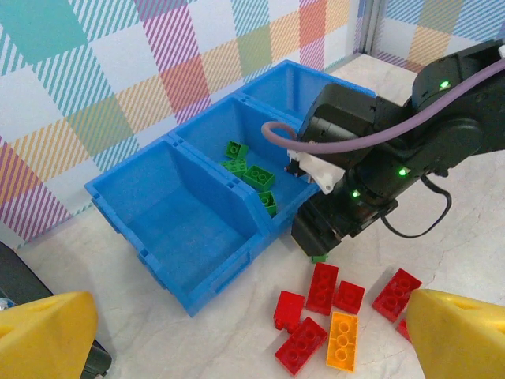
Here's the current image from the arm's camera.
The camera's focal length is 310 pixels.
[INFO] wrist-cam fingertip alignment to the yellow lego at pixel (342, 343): 0.11 m to the right, then 0.26 m down
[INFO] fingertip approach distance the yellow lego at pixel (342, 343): 0.18 m
